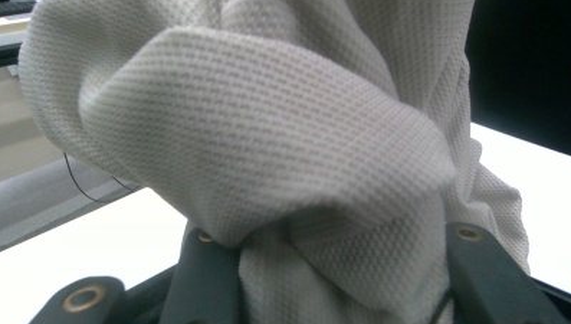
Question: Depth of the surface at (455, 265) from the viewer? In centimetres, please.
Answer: 6.4

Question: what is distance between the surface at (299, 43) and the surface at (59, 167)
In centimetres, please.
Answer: 148.0

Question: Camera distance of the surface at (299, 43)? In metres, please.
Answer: 0.058

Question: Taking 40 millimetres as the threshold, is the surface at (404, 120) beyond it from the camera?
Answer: yes

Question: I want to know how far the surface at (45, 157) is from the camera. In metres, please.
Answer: 1.158

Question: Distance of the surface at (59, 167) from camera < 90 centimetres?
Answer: no

